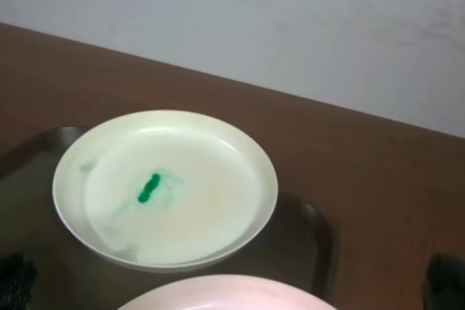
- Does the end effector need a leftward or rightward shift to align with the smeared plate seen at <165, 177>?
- Left.
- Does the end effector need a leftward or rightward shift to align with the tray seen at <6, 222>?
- Left.
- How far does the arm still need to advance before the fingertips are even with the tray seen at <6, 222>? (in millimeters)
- 184 millimeters forward.
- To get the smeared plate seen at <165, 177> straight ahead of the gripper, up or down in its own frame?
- Down.
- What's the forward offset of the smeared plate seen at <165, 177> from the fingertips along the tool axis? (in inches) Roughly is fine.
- About 10 inches.
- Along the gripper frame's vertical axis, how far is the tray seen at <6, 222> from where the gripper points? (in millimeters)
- 134 millimeters down.
